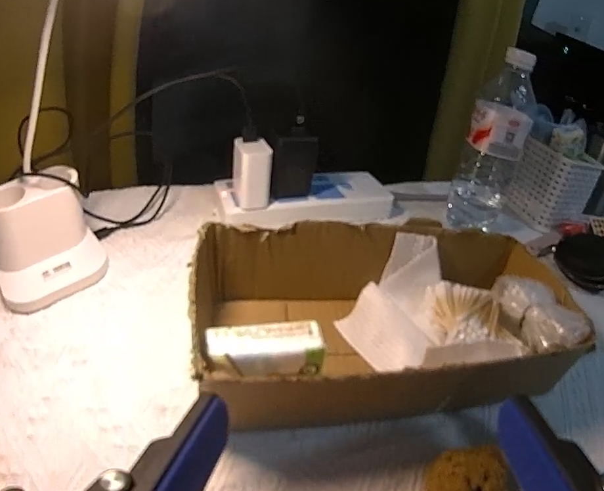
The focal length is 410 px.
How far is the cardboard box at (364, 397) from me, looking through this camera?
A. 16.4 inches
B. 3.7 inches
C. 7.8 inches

C

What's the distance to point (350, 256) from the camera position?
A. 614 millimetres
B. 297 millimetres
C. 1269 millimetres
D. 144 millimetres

B

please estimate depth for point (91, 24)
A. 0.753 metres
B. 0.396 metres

B

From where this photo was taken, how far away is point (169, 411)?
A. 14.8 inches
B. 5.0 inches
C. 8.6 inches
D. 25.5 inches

C

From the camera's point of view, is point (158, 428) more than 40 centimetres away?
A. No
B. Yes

A

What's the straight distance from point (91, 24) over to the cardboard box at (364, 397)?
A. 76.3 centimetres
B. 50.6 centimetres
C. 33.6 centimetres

B

